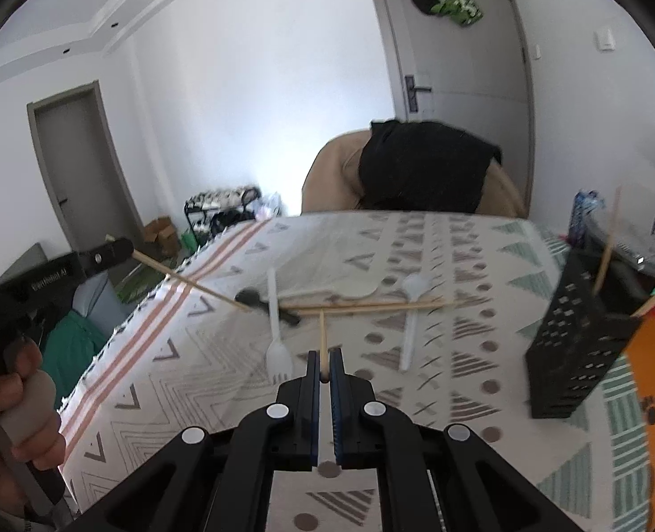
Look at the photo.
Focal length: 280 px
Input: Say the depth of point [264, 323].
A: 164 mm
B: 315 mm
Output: B: 315 mm
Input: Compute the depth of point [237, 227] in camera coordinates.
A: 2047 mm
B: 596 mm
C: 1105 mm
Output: B: 596 mm
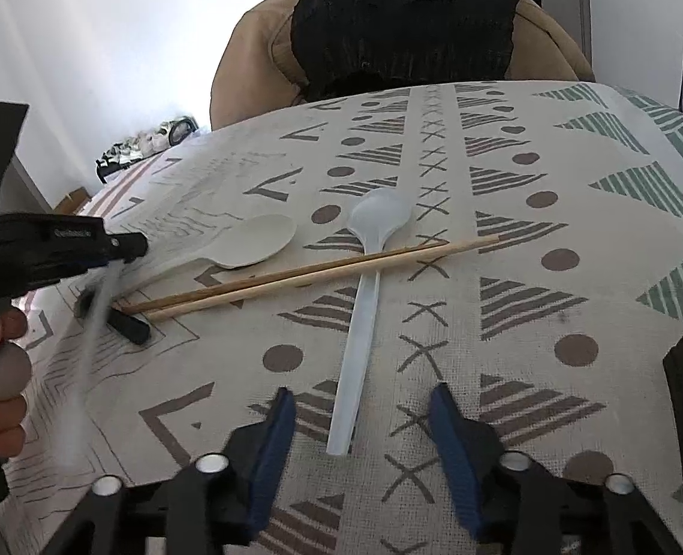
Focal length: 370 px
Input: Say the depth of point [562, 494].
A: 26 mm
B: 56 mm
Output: B: 56 mm
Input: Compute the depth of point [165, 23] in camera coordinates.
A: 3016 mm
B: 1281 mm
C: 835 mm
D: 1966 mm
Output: B: 1281 mm
